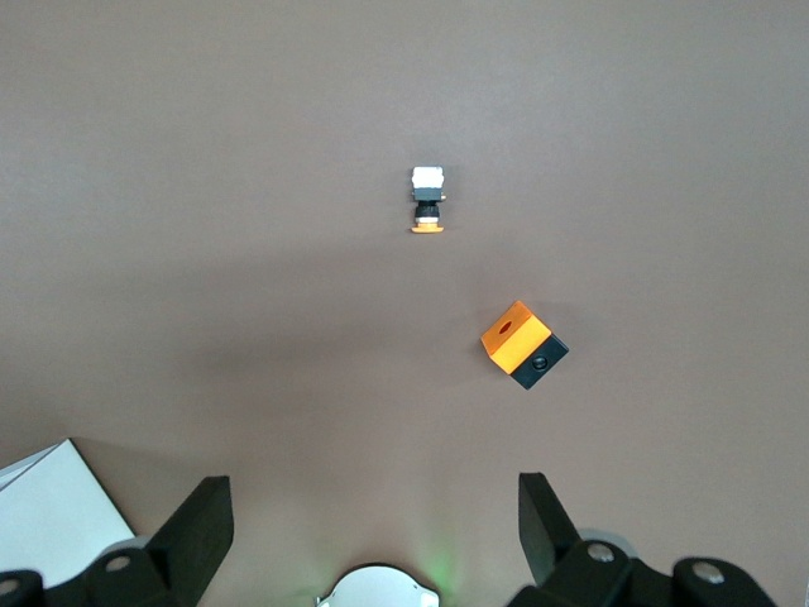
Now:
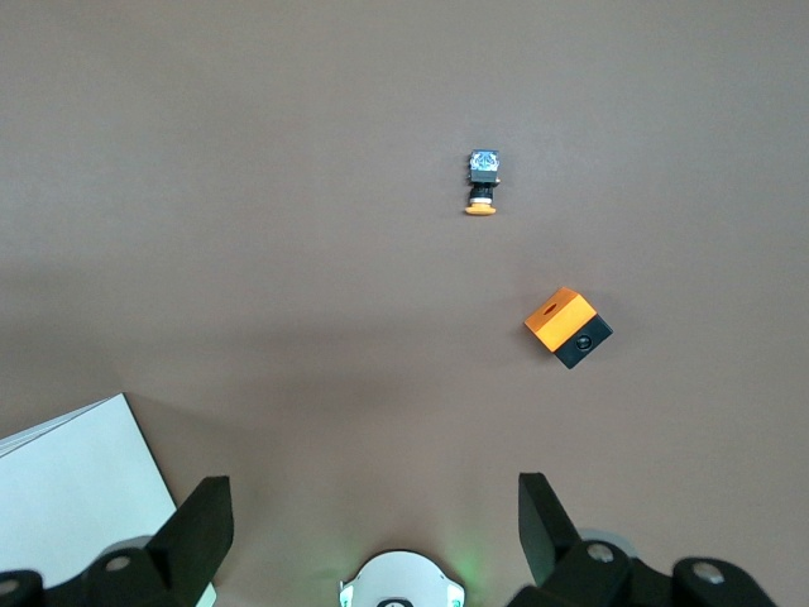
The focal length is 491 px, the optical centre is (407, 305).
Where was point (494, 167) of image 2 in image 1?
[439, 184]
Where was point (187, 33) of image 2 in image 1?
[85, 48]
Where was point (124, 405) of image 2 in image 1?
[73, 451]
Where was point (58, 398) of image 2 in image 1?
[0, 449]
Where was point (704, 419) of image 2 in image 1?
[665, 419]
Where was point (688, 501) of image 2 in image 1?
[651, 496]
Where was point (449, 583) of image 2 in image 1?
[423, 592]
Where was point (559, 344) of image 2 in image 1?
[515, 366]
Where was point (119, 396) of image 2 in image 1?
[66, 442]
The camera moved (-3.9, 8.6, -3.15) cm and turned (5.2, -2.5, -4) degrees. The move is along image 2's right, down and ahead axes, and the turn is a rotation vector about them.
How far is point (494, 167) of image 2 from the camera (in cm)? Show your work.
Match in image 1: (439, 184)
Lens distortion: small
With the camera's turn undone = (439, 184) rotated by (-5.2, 2.5, 4) degrees = (467, 233)
Parallax in y = 233 - 167 = 66 px
Pixels from centre = 233 - 305 = -72 px
Depth = (focal length * move down - pixels from centre * move ahead) / parallax = (491 * 8.6 - (-72) * (-3.15)) / 66 = (4222.6 - 226.8) / 66 = 3995.8 / 66 = 60.5 cm
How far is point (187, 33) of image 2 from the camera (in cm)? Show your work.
Match in image 1: (85, 48)
Lens distortion: small
With the camera's turn undone = (85, 48) rotated by (-5.2, 2.5, 4) degrees = (143, 89)
Parallax in y = 89 - 33 = 56 px
Pixels from centre = 89 - 305 = -216 px
Depth = (focal length * move down - pixels from centre * move ahead) / parallax = (491 * 8.6 - (-216) * (-3.15)) / 56 = (4222.6 - 680.4) / 56 = 3542.2 / 56 = 63.3 cm
